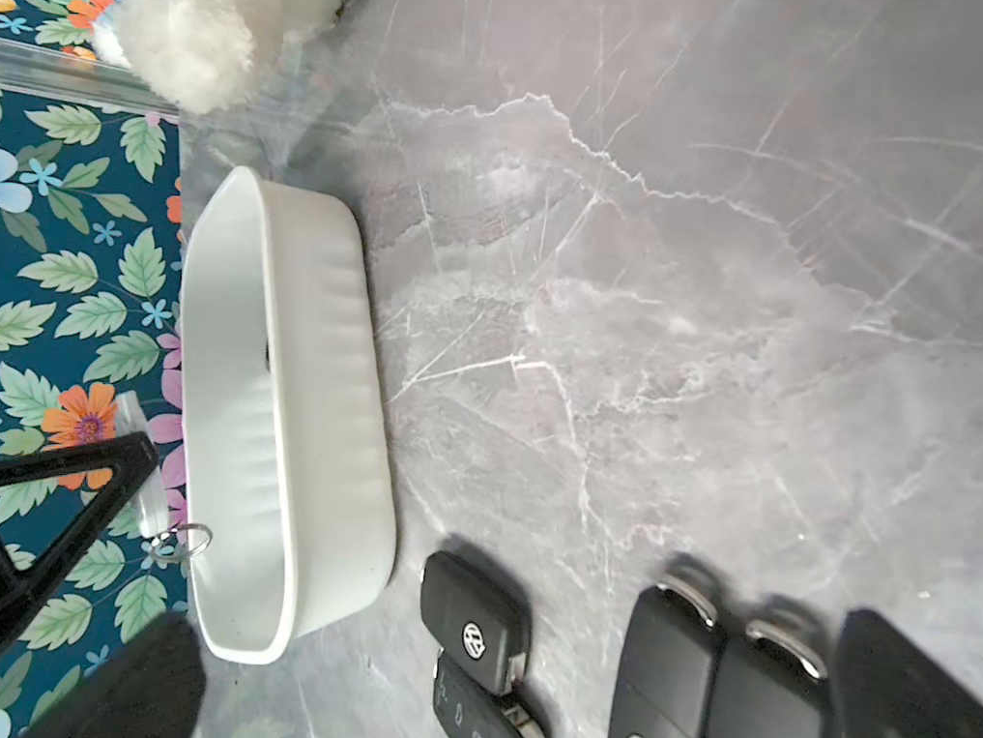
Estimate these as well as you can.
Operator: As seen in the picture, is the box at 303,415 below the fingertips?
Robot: No.
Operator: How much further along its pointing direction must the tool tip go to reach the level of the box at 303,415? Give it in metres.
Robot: Roughly 0.19 metres.
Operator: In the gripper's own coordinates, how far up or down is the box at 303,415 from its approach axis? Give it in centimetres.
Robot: 11 centimetres down.
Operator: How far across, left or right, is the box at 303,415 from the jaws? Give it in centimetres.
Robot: 9 centimetres left.
